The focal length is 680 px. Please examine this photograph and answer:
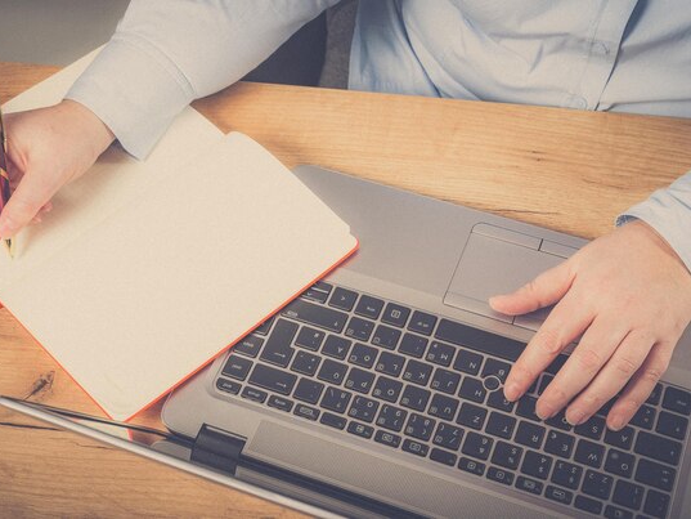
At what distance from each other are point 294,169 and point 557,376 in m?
0.30

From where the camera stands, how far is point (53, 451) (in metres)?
0.51

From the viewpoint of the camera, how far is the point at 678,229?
1.82ft

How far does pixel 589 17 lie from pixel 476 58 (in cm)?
14

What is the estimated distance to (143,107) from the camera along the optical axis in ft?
2.08

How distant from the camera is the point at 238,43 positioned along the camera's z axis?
2.29ft

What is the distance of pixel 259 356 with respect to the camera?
1.74 feet

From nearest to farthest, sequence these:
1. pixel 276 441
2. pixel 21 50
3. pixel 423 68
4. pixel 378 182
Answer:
1. pixel 276 441
2. pixel 378 182
3. pixel 423 68
4. pixel 21 50

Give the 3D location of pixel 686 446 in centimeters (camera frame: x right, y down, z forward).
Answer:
(24, 13, 48)

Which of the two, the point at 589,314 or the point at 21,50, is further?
the point at 21,50

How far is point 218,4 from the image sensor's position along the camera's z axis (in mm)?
691

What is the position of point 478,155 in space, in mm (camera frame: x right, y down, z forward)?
(127, -100, 652)

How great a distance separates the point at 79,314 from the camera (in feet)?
1.75

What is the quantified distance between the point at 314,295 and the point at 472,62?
39 cm

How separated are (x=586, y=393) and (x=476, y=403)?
0.08 m

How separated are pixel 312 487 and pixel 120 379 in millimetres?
167

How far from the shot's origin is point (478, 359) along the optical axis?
52cm

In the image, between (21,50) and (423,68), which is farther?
(21,50)

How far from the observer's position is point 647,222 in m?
0.56

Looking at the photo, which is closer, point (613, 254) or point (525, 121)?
point (613, 254)

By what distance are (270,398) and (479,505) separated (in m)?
0.17

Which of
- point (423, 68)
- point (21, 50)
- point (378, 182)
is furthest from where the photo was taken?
point (21, 50)

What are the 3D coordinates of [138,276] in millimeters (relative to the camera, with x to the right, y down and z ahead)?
(-171, 14, 556)
